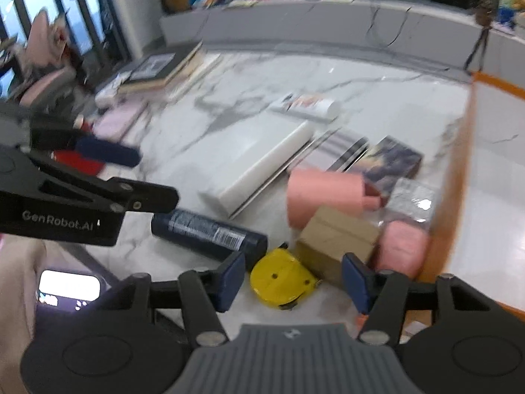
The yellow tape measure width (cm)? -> 5.0
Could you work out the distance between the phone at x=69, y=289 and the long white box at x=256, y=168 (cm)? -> 22.4
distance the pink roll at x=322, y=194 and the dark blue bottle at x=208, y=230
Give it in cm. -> 11.5
